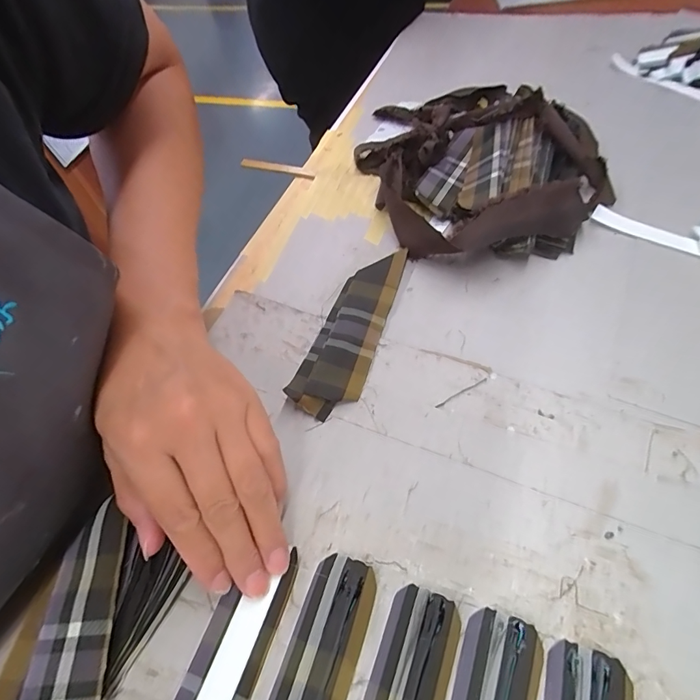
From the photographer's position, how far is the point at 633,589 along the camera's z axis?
195mm

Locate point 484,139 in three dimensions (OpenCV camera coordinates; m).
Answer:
(0.115, -0.179, 0.360)

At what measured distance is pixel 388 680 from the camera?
0.607ft

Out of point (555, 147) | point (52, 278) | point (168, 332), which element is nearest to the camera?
point (52, 278)

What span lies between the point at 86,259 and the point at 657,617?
296mm

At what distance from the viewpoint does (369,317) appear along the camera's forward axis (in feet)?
0.949

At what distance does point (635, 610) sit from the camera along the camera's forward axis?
0.626 ft

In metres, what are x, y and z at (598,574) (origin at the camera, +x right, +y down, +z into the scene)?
(0.117, 0.106, 0.200)

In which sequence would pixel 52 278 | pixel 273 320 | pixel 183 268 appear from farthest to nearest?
pixel 273 320
pixel 183 268
pixel 52 278

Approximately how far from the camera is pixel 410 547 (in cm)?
21.5

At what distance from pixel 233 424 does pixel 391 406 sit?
9.7 centimetres

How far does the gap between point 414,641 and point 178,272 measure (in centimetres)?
23.6

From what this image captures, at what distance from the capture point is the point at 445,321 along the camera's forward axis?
0.958ft

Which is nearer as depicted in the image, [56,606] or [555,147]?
[56,606]

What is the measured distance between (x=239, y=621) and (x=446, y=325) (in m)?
0.208

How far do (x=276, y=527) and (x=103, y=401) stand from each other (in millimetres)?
104

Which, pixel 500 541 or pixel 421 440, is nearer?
pixel 500 541

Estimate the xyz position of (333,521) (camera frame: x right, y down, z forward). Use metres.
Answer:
(-0.009, 0.091, 0.225)

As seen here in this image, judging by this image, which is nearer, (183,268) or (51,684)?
(51,684)

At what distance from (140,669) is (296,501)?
100 millimetres

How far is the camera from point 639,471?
223mm

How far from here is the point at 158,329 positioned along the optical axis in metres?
0.230

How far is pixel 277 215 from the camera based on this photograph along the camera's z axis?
1.207 ft
